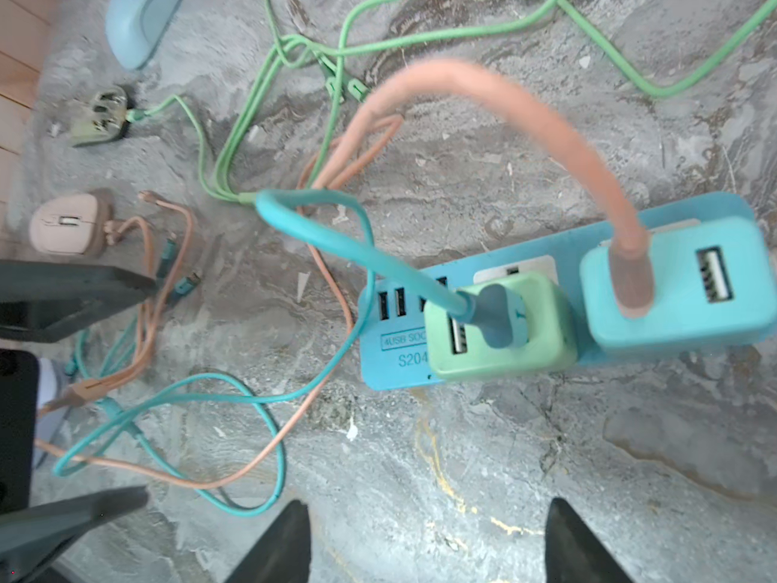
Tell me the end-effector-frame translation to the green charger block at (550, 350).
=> 3.2 cm to the right, then 2.7 cm up, then 2.8 cm forward.
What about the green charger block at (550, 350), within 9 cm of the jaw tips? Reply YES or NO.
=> YES.
